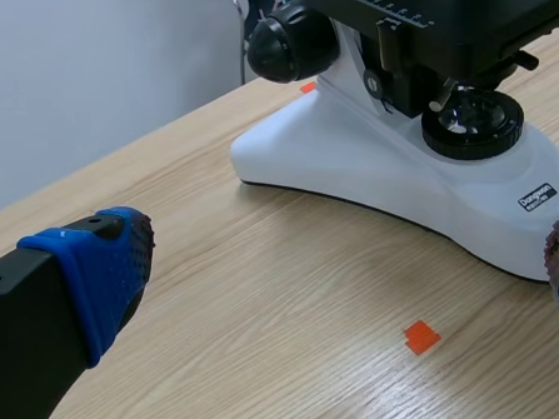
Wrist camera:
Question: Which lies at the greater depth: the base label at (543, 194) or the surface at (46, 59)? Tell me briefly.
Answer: The surface at (46, 59) is the more distant one.

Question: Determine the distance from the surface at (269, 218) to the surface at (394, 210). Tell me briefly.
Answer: I'd say 11.2 cm.

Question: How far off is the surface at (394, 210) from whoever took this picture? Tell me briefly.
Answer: The camera is 36.8 cm from the surface at (394, 210).

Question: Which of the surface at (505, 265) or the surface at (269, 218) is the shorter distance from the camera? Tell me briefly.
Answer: The surface at (505, 265) is the nearer one.

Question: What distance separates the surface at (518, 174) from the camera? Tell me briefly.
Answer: Close to 30.2 cm.

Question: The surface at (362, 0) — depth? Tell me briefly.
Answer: Its depth is about 26.0 cm.

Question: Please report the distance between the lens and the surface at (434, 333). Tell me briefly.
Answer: It's 30.8 cm away.

